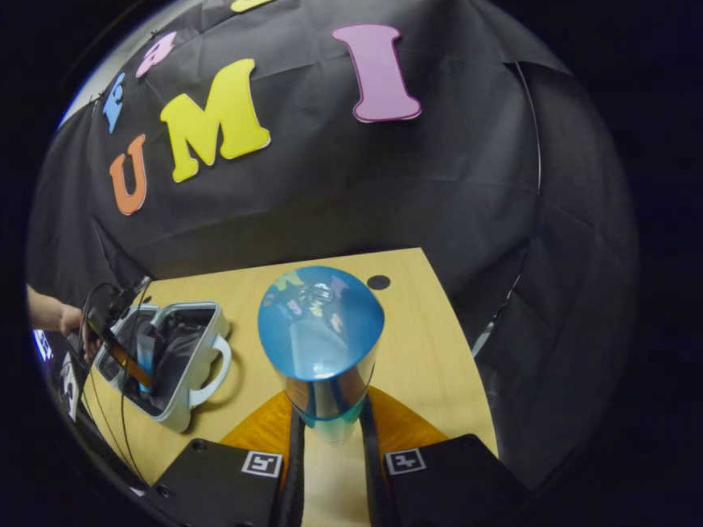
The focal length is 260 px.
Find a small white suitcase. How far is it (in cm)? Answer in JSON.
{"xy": [193, 383], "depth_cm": 42.0}
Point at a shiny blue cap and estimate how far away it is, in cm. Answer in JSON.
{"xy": [320, 323], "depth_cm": 7.1}
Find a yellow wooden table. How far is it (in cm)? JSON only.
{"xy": [434, 362], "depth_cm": 42.5}
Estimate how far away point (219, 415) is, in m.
0.41
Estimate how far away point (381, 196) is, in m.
0.67
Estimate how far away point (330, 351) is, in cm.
6.8
